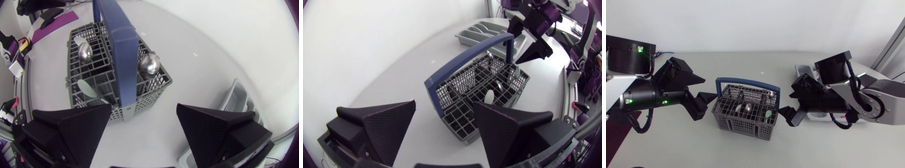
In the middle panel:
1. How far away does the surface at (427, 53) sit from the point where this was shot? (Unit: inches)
24.6 inches from the camera.
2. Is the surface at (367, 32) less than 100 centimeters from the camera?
Yes.
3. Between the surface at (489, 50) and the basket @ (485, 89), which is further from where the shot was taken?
The more distant is the surface at (489, 50).
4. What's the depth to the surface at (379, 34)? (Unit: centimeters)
Roughly 51.5 centimeters.
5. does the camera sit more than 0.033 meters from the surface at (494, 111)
Yes.
